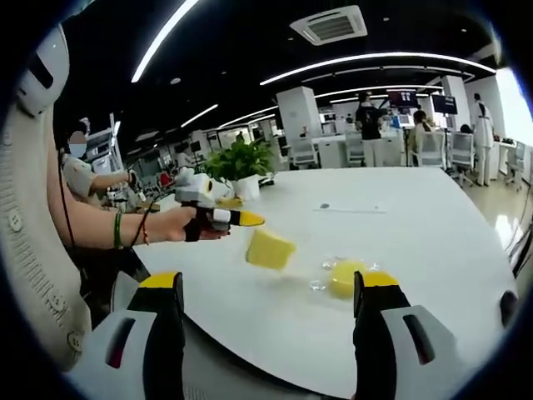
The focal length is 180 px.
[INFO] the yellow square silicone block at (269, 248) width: 8.7cm
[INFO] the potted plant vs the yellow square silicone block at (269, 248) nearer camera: the yellow square silicone block
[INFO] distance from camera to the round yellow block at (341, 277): 30.3cm
